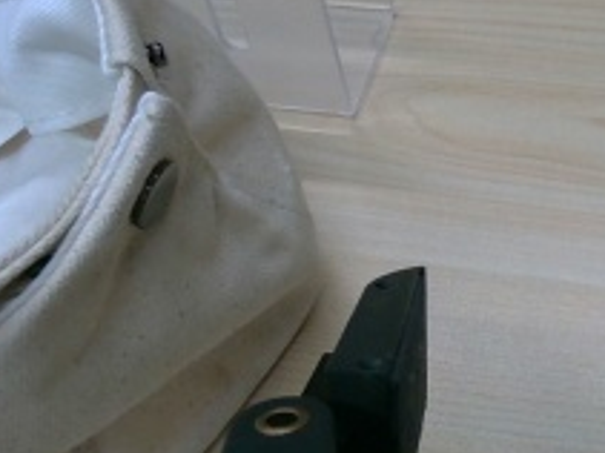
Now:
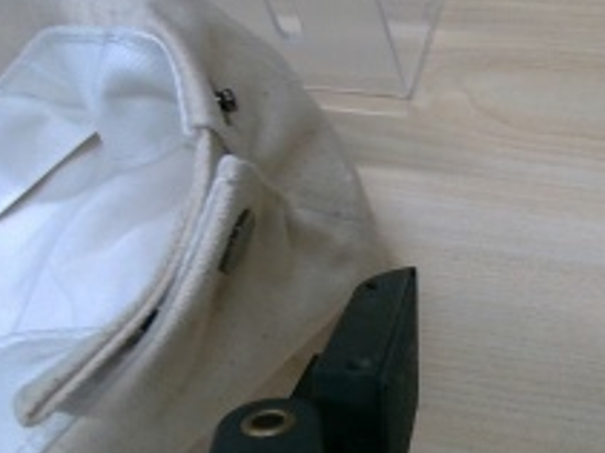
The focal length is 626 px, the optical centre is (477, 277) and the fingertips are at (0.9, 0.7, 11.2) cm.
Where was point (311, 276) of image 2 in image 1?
[239, 259]
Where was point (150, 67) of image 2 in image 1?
[71, 12]
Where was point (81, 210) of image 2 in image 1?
out of view
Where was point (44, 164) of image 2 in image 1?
out of view
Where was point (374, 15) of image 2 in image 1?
[323, 35]
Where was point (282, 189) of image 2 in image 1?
[213, 161]
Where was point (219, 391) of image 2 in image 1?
[123, 369]
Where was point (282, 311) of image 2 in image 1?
[204, 290]
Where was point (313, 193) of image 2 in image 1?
[248, 177]
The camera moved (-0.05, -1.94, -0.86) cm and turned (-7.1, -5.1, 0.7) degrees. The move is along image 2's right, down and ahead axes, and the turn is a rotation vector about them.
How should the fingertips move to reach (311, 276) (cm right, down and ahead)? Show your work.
Same point in image 1: (239, 259)
Lens distortion: small
Without the rotation = (239, 259) rotated by (7.1, 5.1, -0.7) degrees = (298, 185)
Parallax in y = 185 - 276 = -91 px
Pixels from centre = 185 - 277 = -92 px
Depth = (focal length * move down - pixels from centre * move ahead) / parallax = (626 * (-1.94) - (-92) * (-0.86)) / (-91) = (-1214.44 - 79.12) / (-91) = -1293.56 / (-91) = 14.2 cm
Right of the camera = (x - centre x) * depth / focal length = (311 - 477) * 14.2 / 626 = -3.8 cm
Down from the camera = (y - centre y) * depth / focal length = (276 - 277) * 14.2 / 626 = 0.0 cm
Offset = (right, down, depth) - fingertips = (-3.8, 0.0, 14.2) - (0.9, 0.7, 11.2) = (-4.7, -0.7, 3.0) cm
Between the fingers? no
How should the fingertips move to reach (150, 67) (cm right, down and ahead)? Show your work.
Same point in image 1: (71, 12)
Lens distortion: small
Without the rotation = (71, 12) rotated by (7.1, 5.1, -0.7) degrees = (121, -63)
Parallax in y = -63 - 67 = -130 px
Pixels from centre = -63 - 277 = -340 px
Depth = (focal length * move down - pixels from centre * move ahead) / parallax = (626 * (-1.94) - (-340) * (-0.86)) / (-130) = (-1214.44 - 292.4) / (-130) = -1506.84 / (-130) = 11.6 cm
Right of the camera = (x - centre x) * depth / focal length = (150 - 477) * 11.6 / 626 = -6.1 cm
Down from the camera = (y - centre y) * depth / focal length = (67 - 277) * 11.6 / 626 = -3.9 cm
Offset = (right, down, depth) - fingertips = (-6.1, -3.9, 11.6) - (0.9, 0.7, 11.2) = (-7.0, -4.6, 0.4) cm
Between the fingers? no
